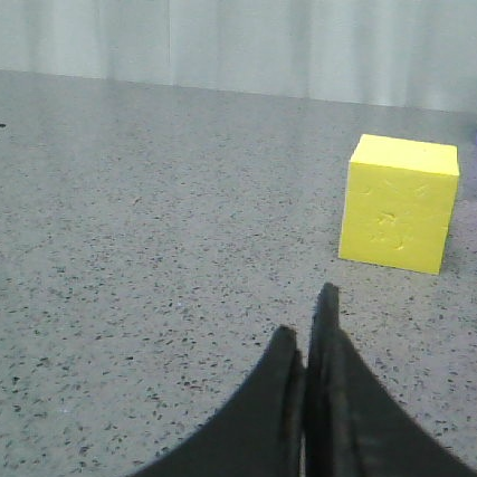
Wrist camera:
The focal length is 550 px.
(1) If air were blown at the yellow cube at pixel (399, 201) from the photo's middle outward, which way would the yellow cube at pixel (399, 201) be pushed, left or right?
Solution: Right.
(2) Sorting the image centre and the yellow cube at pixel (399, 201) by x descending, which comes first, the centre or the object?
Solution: The object.
